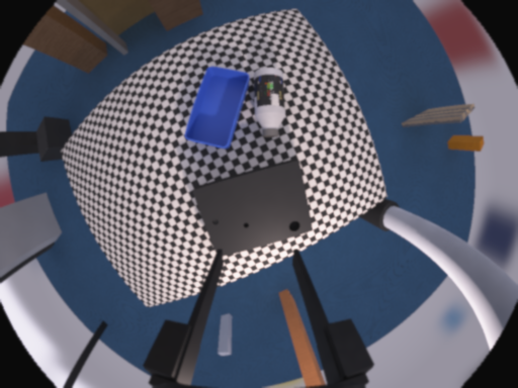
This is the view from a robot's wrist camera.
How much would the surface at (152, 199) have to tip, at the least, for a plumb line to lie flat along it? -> 90 deg
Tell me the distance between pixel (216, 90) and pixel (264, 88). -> 0.110 m
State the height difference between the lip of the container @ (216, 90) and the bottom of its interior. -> 0.040 m
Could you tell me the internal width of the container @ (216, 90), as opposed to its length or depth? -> 0.081 m
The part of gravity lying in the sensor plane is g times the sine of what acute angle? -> 13 deg
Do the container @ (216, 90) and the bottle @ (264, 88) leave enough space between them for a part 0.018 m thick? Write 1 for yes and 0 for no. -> 0
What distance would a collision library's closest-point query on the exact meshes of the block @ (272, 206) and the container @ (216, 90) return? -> 0.055 m
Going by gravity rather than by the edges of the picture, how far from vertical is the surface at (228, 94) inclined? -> 90 deg
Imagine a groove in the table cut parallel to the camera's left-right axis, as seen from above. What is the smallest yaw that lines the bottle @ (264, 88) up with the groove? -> 89 deg
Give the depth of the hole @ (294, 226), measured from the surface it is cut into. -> 0.022 m
